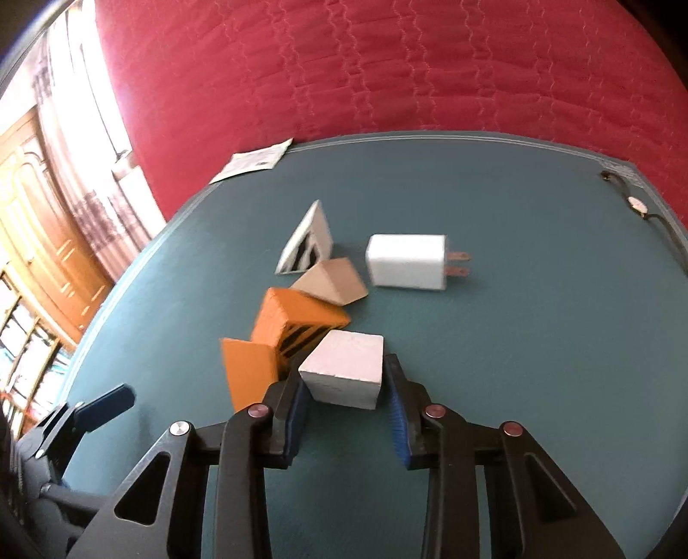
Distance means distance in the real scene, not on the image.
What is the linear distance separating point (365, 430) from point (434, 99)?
1.376 feet

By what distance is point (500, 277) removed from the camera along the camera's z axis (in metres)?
0.15

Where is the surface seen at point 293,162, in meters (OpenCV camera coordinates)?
(-0.077, -0.193, 0.361)

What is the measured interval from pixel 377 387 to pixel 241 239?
208 mm

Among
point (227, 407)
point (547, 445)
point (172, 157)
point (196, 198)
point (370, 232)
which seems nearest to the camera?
point (547, 445)

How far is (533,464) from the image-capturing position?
0.05 metres

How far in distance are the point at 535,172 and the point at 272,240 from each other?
29.1cm

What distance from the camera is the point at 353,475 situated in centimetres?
9.7

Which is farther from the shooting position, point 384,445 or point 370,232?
point 370,232

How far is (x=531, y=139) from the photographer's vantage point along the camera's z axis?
0.898 feet

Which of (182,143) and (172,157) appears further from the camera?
(172,157)

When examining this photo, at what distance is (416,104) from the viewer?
12.59 inches

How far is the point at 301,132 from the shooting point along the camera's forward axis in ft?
1.34

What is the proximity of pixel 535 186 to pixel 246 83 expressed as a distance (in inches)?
19.18

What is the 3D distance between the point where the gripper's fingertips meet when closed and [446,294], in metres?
0.07

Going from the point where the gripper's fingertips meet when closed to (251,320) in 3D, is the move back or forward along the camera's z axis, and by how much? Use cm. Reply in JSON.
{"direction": "forward", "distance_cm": 4.3}

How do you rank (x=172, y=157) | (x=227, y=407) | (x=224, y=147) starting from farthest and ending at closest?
(x=172, y=157) → (x=224, y=147) → (x=227, y=407)

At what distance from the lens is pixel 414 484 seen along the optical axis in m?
0.09

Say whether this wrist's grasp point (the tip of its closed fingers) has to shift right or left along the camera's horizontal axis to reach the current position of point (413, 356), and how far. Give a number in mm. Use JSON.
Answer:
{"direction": "right", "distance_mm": 34}

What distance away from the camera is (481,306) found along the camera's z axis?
0.14 m

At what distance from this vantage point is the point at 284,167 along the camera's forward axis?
0.36 m

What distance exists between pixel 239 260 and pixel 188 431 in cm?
18.3

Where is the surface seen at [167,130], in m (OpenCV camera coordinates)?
(-0.442, -0.400, 0.459)

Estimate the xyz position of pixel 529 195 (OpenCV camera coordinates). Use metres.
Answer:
(0.172, -0.088, 0.191)

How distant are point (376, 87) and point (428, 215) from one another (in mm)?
276

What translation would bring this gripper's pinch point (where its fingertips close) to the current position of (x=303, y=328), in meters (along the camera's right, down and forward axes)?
(-0.022, -0.017, 0.005)

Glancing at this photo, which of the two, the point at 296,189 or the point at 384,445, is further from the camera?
the point at 296,189
